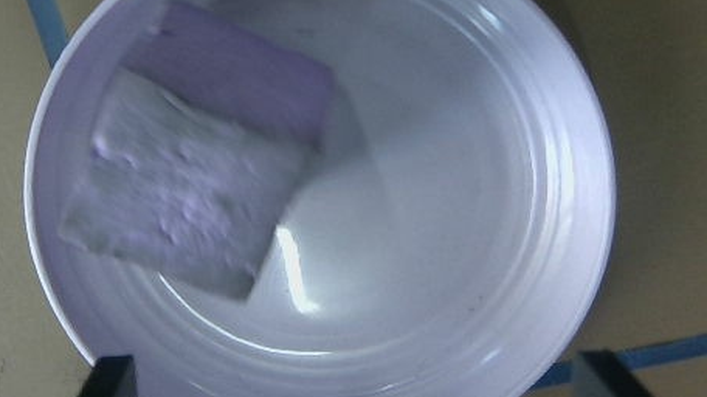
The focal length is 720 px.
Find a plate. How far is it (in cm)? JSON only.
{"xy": [431, 273], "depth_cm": 27.1}
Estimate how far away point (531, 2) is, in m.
0.22
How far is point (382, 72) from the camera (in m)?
0.25
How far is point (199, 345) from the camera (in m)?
0.28
